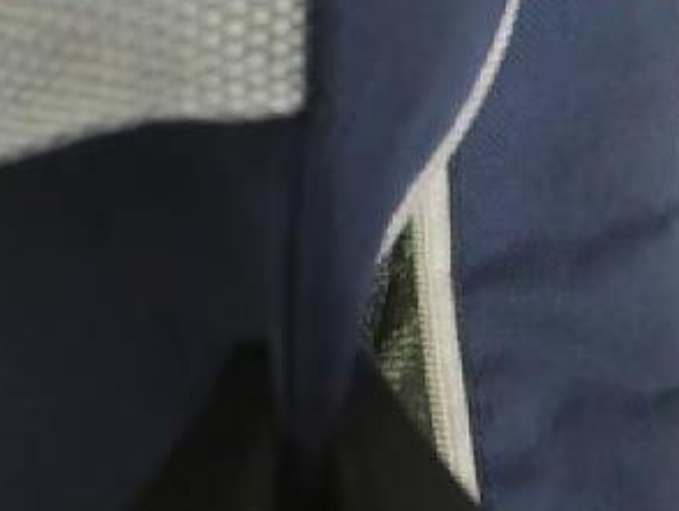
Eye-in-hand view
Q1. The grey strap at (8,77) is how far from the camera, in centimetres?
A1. 10.7 cm.

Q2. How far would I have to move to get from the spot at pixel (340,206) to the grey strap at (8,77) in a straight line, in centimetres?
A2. 3.4 cm.

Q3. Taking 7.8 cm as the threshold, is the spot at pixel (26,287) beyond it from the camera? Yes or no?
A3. Yes.

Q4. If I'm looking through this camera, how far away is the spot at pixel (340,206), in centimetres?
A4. 10.8 cm.

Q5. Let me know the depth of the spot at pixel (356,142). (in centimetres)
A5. 10.8 cm.

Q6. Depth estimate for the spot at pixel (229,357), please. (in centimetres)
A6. 11.5 cm.

